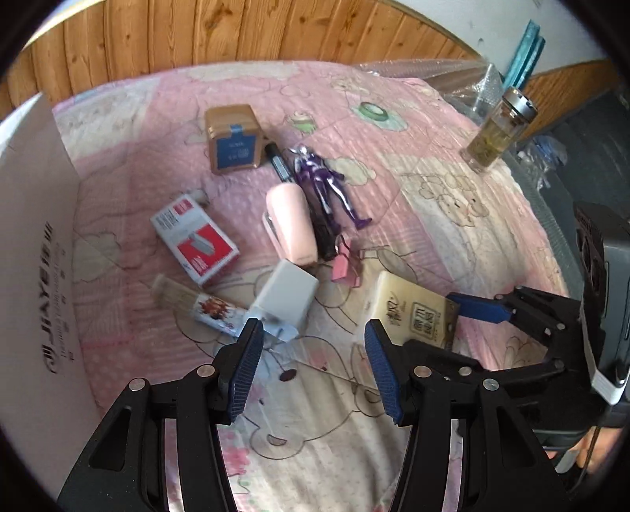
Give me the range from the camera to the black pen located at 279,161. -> Around 21.3 cm.
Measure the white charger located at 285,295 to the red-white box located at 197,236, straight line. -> Around 7.5 cm.
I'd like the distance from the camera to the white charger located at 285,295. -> Around 14.5 cm.
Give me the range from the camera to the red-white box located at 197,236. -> Around 15.6 cm.
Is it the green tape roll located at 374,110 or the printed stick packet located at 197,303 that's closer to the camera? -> The printed stick packet.
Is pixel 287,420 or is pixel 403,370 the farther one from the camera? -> Pixel 287,420.
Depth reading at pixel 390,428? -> Around 13.8 cm.
